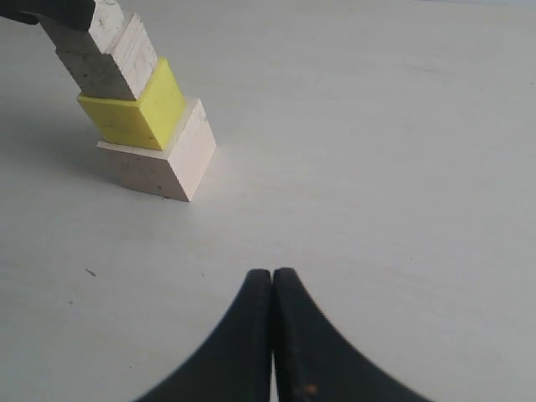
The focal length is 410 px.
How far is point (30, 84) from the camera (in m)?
0.595
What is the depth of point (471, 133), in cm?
45.7
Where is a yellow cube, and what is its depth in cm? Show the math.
Position in the image: (142, 123)
Opposite edges: (100, 130), (182, 94)
Apparent size = √((182 - 100)² + (130 - 94)²) = 90 px
True size ≈ 8.3 cm
Depth = focal length · true size / apparent size = 410 · 8.3 / 90 = 37.8 cm
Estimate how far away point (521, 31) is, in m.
0.535
